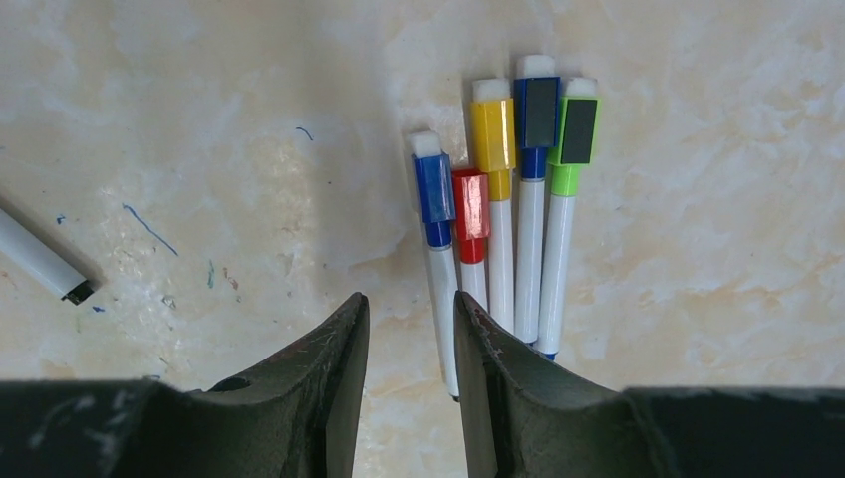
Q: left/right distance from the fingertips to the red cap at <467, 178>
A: right 0.02 m
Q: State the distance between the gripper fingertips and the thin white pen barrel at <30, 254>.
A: approx. 0.13 m
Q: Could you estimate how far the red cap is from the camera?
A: approx. 0.15 m
